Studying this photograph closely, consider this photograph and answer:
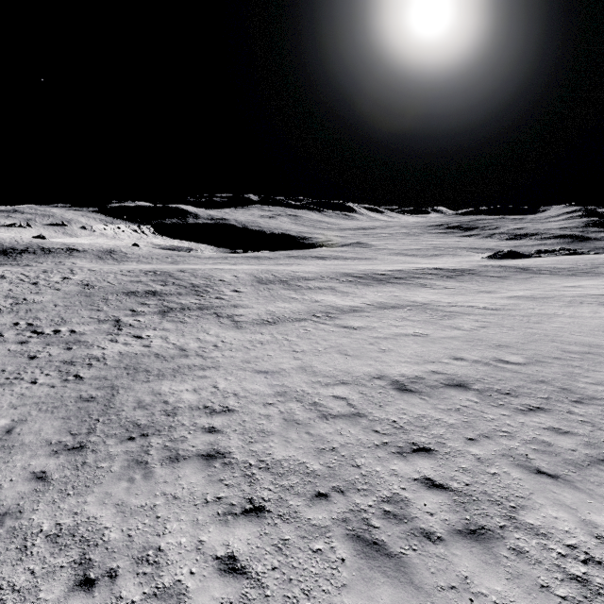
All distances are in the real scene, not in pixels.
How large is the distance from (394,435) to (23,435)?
11.1 meters

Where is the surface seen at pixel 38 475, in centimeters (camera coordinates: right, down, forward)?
(-653, 429, 748)

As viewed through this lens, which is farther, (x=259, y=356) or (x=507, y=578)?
(x=259, y=356)

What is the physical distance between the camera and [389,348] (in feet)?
47.6

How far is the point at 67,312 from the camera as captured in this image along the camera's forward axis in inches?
914

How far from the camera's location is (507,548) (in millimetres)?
4906

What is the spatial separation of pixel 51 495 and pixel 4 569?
5.51 ft

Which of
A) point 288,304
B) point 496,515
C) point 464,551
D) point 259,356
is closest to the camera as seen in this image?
point 464,551

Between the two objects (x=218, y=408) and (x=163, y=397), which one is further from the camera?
(x=163, y=397)

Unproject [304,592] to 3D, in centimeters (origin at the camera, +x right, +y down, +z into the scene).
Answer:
(4, 432, 449)

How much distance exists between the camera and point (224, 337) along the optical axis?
58.9 feet

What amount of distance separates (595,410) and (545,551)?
18.8 ft

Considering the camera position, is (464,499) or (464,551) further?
(464,499)

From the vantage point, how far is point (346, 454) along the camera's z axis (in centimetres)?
737

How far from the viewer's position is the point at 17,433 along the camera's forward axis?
9.35 metres

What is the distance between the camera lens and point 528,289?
30.3m

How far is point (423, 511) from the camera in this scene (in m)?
5.69

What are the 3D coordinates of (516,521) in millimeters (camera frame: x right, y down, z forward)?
(3810, 3894, 5359)

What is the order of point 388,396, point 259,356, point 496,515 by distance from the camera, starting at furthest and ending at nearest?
1. point 259,356
2. point 388,396
3. point 496,515

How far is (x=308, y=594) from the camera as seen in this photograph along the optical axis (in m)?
4.46

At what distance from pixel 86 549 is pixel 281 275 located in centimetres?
3533

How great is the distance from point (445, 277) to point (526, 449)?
3370 centimetres

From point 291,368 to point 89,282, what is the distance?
97.7 feet
